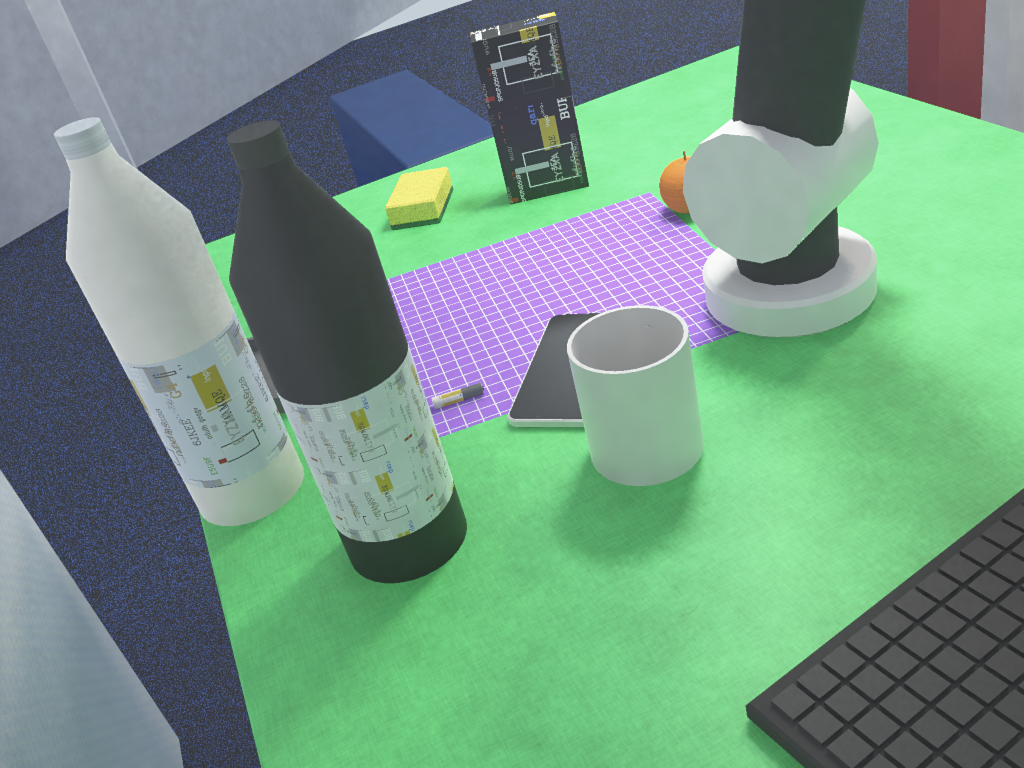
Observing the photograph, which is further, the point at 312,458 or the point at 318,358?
the point at 312,458

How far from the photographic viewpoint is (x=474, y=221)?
113.8 cm

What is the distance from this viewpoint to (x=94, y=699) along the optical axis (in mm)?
1277

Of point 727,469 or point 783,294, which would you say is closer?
point 727,469

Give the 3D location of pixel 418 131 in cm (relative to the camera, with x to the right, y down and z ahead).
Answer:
(-21.9, -59.1, 232.4)

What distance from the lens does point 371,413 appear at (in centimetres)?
60.6

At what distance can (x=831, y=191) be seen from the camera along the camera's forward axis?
2.487ft

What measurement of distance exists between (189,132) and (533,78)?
371.6 centimetres

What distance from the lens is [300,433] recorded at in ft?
2.050

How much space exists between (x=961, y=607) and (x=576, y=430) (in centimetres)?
31.6

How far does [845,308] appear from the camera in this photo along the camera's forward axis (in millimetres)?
802

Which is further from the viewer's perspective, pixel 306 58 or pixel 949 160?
pixel 306 58

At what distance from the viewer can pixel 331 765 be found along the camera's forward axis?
0.572m

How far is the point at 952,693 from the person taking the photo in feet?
1.655

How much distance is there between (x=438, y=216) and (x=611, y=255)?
24.7 centimetres

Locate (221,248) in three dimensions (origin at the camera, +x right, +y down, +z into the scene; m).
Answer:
(-0.362, -0.169, 1.237)

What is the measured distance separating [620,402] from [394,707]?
0.796ft
